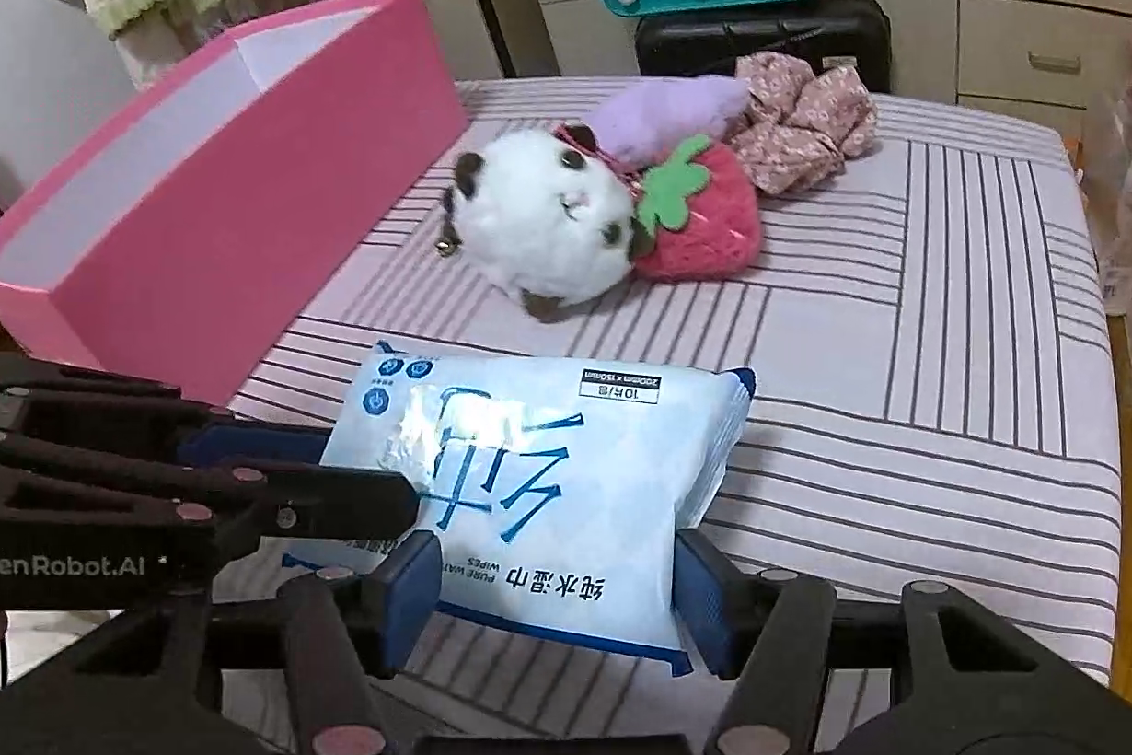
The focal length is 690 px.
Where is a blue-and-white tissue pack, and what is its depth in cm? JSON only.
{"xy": [557, 478], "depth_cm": 14.3}
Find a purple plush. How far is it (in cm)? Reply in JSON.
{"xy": [639, 124], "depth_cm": 32.0}
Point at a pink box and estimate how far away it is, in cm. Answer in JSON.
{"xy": [163, 253], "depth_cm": 25.7}
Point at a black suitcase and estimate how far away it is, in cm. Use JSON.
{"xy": [837, 25], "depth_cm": 74.9}
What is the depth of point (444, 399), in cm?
16.4
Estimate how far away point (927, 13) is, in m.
0.858
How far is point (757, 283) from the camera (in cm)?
27.4
